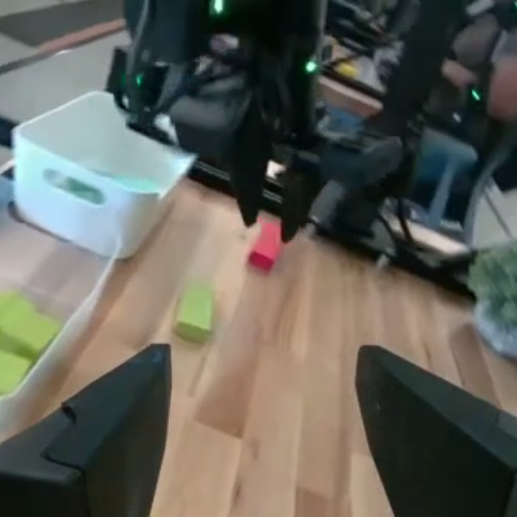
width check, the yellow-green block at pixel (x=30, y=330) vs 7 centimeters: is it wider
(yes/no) no
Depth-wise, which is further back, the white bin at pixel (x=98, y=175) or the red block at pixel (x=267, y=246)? the red block
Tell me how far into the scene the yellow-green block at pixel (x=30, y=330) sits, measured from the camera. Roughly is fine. 33 centimeters
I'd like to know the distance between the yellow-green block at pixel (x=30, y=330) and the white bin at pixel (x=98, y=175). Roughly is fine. 16 centimeters
